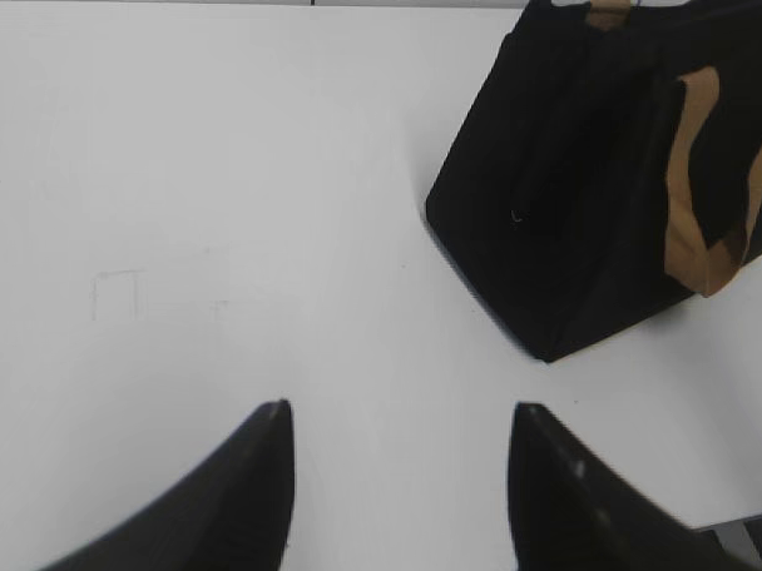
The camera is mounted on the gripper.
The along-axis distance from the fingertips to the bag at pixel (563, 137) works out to 21.5 cm.
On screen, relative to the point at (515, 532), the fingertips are higher.
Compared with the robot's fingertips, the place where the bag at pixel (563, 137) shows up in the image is higher.
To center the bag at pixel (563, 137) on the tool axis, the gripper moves 8.2 cm right and 3.2 cm up.
